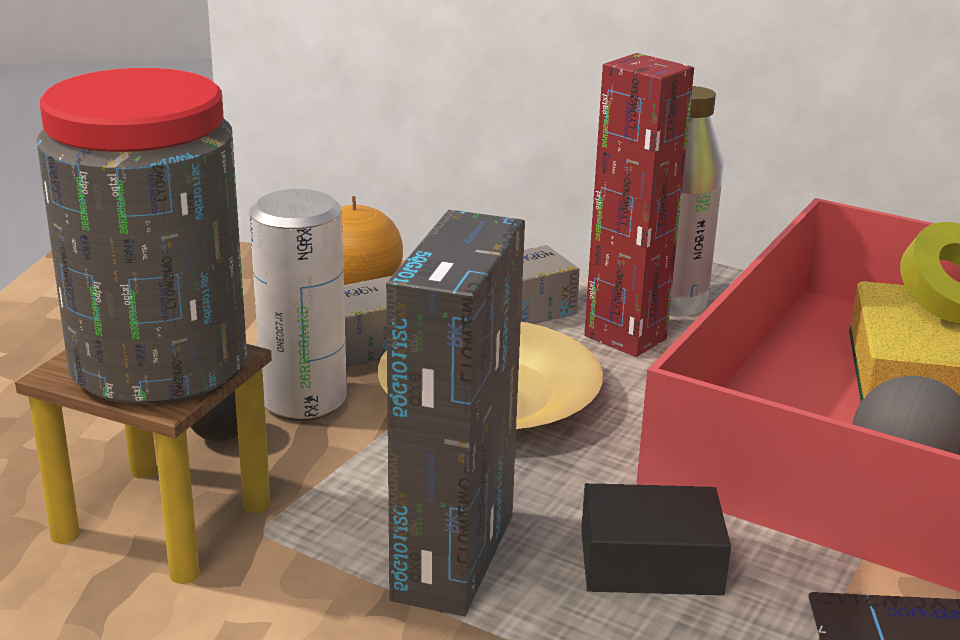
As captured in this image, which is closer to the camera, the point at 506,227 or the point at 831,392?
the point at 506,227

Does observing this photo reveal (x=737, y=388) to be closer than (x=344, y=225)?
Yes

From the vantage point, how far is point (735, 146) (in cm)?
122.8

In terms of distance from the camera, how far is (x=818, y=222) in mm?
942

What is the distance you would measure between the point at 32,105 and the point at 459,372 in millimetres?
3373

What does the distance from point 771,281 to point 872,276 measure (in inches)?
4.21

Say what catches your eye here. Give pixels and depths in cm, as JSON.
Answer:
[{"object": "jar", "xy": [144, 233], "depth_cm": 57.7}, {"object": "box", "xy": [637, 200], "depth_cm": 83.1}]

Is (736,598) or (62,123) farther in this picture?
(736,598)

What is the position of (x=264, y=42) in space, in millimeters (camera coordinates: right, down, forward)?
(-212, -273, 1281)

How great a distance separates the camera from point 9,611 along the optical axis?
63.4cm

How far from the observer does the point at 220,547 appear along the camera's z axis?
26.88 inches

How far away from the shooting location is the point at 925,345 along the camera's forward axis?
811mm

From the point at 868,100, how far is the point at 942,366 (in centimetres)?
45.6

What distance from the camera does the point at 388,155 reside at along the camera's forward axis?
1.307 metres

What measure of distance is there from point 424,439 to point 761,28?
71.5cm

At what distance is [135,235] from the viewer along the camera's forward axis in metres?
0.577

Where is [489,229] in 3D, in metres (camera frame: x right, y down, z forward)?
(0.005, -0.043, 0.620)

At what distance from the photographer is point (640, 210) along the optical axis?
0.832 meters
